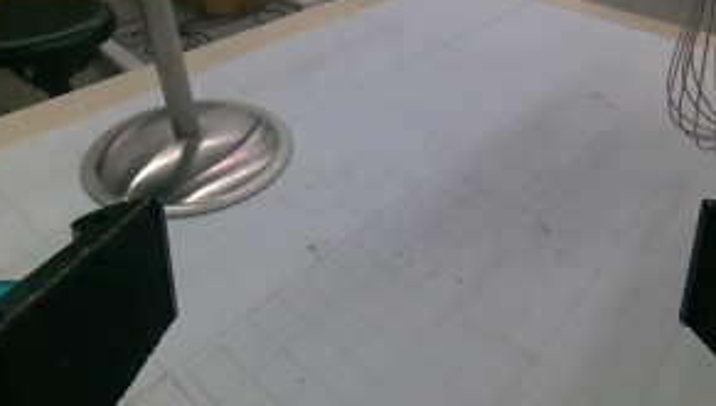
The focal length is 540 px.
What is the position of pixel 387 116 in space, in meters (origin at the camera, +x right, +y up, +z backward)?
(0.025, 0.071, -0.438)

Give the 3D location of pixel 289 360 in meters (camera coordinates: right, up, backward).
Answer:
(-0.033, -0.077, -0.264)

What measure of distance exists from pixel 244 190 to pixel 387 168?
10.2 cm

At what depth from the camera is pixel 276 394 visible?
250 mm

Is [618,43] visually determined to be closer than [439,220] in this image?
No

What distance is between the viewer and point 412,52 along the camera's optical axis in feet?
1.75

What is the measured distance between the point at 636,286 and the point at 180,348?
249 millimetres

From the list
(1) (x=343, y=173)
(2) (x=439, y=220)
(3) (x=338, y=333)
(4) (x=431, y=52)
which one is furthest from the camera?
(4) (x=431, y=52)

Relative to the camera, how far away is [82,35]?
1.09m

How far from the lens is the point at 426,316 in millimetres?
285

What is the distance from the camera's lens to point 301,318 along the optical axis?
28.3 cm

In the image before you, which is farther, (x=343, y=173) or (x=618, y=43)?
(x=618, y=43)

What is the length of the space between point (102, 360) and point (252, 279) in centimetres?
23.1

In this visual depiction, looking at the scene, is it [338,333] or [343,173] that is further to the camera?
[343,173]

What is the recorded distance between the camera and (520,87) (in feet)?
1.57

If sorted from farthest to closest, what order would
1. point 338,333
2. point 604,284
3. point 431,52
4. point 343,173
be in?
1. point 431,52
2. point 343,173
3. point 604,284
4. point 338,333

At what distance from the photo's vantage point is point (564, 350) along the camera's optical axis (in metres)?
0.27

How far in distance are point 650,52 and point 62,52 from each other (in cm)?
105.1

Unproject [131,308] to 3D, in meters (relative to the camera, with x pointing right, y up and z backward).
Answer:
(-0.035, -0.016, -0.084)

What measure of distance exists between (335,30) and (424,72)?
0.13m

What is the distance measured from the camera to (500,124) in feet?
1.41

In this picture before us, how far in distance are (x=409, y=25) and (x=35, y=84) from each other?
35.01 inches

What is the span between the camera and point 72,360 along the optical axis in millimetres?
69
